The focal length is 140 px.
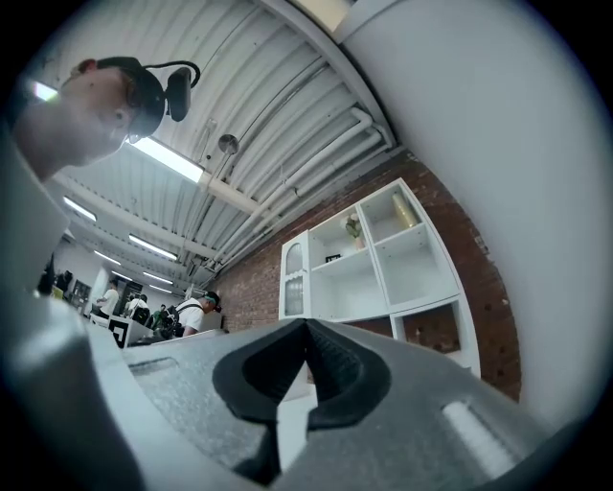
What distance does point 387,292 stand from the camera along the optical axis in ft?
1.851

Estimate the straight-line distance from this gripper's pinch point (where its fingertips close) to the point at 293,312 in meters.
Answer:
0.885

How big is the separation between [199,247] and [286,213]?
251.4cm

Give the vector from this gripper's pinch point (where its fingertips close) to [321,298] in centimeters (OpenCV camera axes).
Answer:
(9.6, 29.6, 78.7)

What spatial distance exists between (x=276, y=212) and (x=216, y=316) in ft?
7.326

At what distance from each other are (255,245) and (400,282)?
2.353m

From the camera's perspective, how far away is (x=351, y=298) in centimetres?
91.1

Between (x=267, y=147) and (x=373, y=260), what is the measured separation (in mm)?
1615

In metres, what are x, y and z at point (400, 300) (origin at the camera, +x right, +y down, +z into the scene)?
(0.524, 0.316, 0.702)

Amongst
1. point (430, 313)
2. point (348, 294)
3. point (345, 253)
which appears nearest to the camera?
point (430, 313)

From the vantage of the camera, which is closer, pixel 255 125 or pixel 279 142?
pixel 255 125

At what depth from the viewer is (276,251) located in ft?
6.594

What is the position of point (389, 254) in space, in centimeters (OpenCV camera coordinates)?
(47.6, 6.0, 77.7)

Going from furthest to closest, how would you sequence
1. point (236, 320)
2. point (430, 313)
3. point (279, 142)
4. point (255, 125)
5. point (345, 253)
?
point (236, 320) → point (279, 142) → point (255, 125) → point (345, 253) → point (430, 313)

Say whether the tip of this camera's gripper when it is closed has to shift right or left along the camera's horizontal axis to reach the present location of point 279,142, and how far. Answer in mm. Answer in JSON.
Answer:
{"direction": "left", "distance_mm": 315}

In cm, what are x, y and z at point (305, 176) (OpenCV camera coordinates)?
(-2.9, -78.5, 159.5)

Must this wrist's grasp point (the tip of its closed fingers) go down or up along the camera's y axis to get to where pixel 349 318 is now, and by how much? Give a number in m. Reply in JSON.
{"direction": "down", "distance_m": 0.326}

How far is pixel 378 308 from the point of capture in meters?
0.768

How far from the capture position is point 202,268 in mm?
3448

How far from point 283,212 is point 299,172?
0.688m

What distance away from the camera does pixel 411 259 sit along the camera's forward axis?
747mm

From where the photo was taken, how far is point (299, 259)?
105.8 cm

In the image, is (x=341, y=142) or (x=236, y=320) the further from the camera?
(x=236, y=320)

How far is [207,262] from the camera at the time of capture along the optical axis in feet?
10.769

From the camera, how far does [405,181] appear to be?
1.024 meters

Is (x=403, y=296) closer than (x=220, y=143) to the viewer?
Yes

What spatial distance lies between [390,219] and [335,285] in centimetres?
62.0
